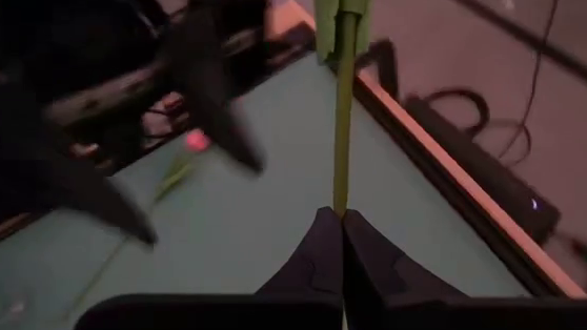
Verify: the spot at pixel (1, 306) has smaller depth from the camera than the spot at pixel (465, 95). yes
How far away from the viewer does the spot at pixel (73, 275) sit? about 51.5 centimeters
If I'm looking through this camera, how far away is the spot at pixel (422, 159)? about 42.6 centimeters
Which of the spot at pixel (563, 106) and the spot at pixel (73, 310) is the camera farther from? the spot at pixel (563, 106)
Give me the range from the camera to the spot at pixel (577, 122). about 123.2 centimeters
